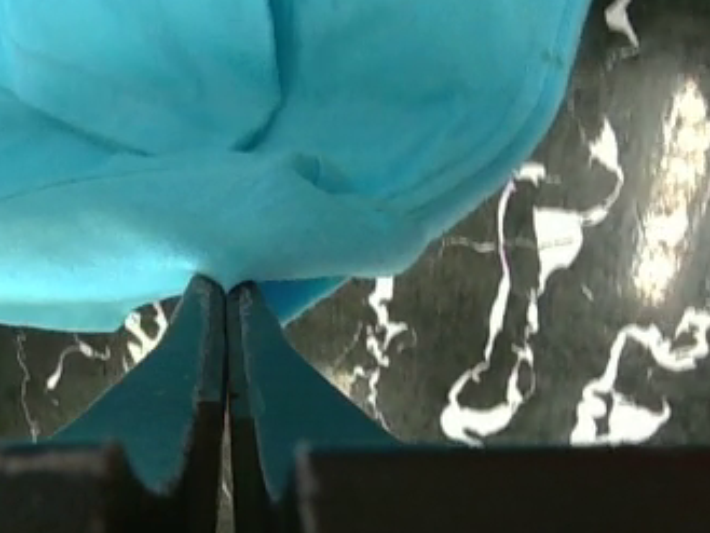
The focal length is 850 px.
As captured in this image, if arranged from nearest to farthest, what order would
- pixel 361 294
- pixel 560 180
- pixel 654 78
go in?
pixel 654 78
pixel 560 180
pixel 361 294

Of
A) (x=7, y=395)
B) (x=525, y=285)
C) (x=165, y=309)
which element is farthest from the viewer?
(x=7, y=395)

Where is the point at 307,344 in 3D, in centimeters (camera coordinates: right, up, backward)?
(-1.7, -2.7, -29.7)

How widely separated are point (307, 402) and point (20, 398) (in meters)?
0.331

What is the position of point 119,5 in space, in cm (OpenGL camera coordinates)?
(-7.2, 8.1, -24.9)

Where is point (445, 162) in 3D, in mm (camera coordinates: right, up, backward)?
(23, 27, -227)

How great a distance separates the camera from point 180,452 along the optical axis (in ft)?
0.246

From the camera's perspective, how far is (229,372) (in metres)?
0.103

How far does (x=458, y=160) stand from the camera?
22.6 cm

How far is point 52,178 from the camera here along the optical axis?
0.949 feet

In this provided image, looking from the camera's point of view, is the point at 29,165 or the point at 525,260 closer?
the point at 525,260

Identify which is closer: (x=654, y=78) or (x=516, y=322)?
(x=654, y=78)

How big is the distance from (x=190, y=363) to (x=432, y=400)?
0.195m

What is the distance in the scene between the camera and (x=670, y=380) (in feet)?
0.828

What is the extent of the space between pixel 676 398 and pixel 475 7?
0.124 m

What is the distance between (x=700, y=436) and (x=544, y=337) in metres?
0.049

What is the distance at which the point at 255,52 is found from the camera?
0.241 metres

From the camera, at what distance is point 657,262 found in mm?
236

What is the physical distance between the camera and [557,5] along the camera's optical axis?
20.5 centimetres

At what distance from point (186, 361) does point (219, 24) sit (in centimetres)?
16.3

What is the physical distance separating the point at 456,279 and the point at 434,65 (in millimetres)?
67

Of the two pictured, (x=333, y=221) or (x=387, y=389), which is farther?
(x=387, y=389)

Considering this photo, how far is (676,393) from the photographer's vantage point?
0.253 meters
